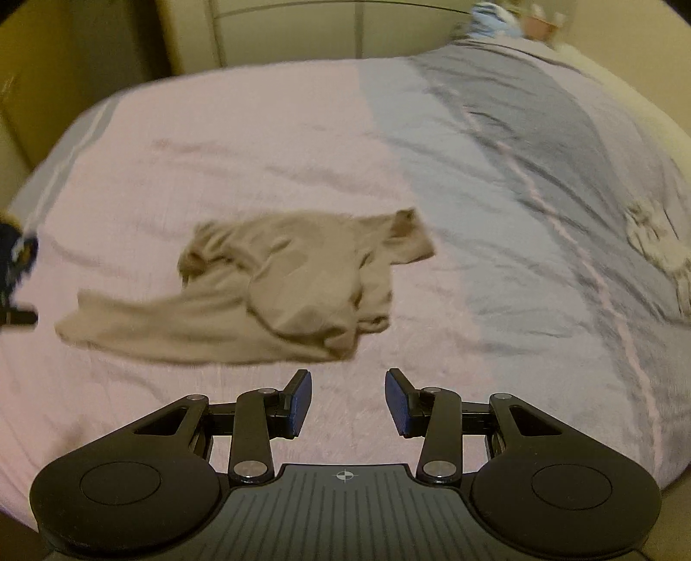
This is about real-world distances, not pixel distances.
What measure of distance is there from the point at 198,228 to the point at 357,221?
10.61 inches

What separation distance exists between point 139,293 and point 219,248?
0.500ft

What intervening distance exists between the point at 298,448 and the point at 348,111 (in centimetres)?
74.5

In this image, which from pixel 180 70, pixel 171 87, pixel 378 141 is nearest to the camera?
pixel 378 141

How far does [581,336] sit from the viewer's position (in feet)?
1.17

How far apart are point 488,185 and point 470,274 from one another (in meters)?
0.25

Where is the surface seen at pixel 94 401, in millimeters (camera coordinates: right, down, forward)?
(-344, 149, 317)

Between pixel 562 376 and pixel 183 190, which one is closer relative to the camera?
pixel 562 376

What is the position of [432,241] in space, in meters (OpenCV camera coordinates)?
(0.135, -0.079, 0.457)

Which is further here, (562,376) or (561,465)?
(562,376)

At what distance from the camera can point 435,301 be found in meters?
0.40

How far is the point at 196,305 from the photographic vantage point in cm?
39.3

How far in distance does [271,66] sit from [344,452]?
1.24 metres

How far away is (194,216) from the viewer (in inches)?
20.21

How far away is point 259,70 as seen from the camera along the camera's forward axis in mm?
911

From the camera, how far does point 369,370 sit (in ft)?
1.14

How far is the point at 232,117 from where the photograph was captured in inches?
27.92

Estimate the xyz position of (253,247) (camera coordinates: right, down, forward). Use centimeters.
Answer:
(-12.9, -6.7, 44.2)

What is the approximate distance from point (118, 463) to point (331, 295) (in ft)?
1.09

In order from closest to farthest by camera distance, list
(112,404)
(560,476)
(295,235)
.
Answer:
(560,476) < (112,404) < (295,235)

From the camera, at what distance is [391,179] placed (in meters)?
0.55

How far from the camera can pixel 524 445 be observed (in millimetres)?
57

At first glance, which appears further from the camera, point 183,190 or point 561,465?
point 183,190
